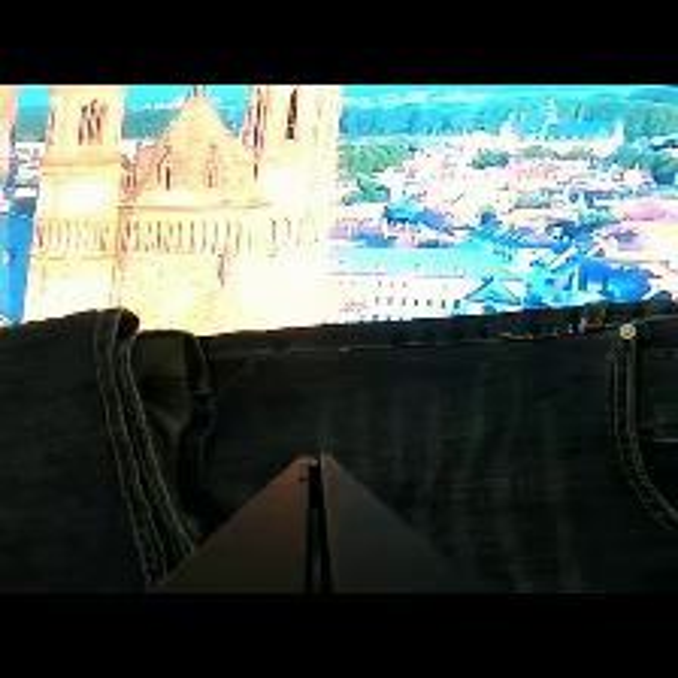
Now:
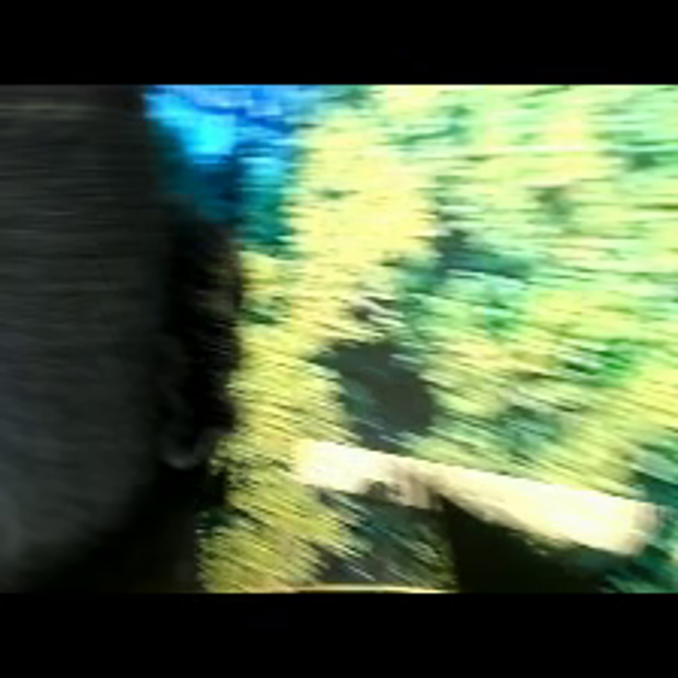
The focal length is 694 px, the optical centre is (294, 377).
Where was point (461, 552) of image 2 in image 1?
on the gripper
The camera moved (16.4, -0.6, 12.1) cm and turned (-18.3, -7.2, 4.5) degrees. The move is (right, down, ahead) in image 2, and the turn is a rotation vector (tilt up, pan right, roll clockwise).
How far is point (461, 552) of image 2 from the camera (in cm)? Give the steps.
Same point in image 1: it moves with the camera, so can't triangulate
Depth by eye ≈ 13.4 cm
